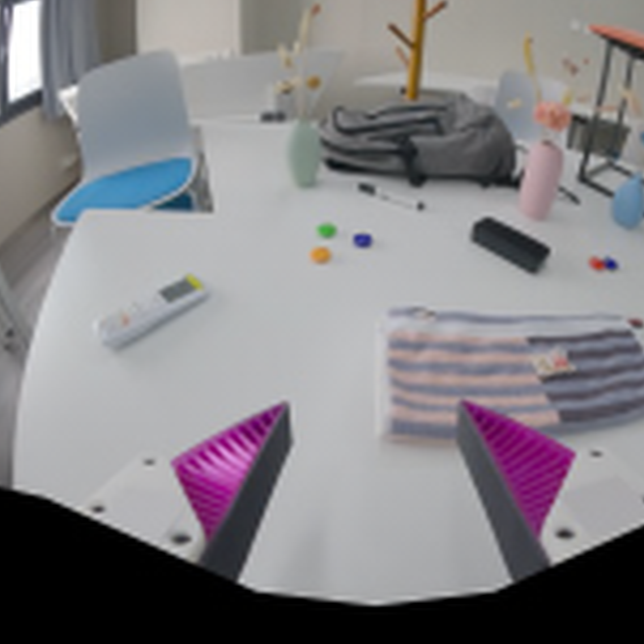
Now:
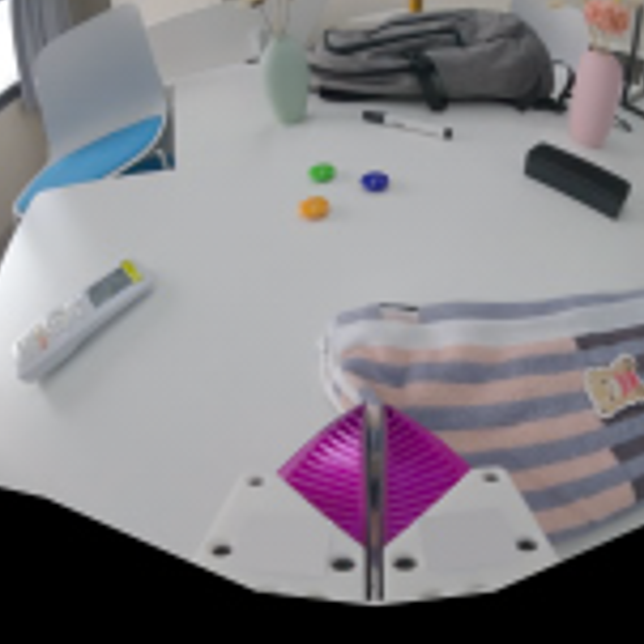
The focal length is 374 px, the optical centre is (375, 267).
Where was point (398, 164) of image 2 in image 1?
[382, 228]
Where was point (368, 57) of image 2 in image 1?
[367, 139]
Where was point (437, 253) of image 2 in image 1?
[398, 290]
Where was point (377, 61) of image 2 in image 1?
[373, 143]
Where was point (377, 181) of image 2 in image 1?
[364, 240]
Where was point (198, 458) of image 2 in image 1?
[242, 393]
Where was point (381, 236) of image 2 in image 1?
[363, 277]
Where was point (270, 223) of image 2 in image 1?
[290, 262]
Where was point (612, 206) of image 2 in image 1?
[531, 265]
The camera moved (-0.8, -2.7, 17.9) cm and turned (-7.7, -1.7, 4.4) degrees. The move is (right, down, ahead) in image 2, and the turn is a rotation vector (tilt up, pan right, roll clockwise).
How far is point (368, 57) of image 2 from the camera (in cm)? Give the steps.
Match in image 1: (367, 139)
Lens distortion: too large to triangulate
Depth by eye ≈ 54.6 cm
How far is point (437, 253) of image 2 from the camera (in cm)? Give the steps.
Match in image 1: (398, 290)
Lens distortion: small
Without the rotation = (398, 290) rotated by (7.7, 1.7, -4.4) degrees = (409, 237)
Disparity in x = 409 − 437 = -28 px
Pixels from centre = 409 − 375 = 34 px
Depth = (focal length × move right − pixels from centre × move ahead) ÷ disparity = (374 × (-0.8) − 34 × 17.9) ÷ (-28) = (-299.2 − 608.6) ÷ (-28) = -907.8 ÷ (-28) = 32.4 cm
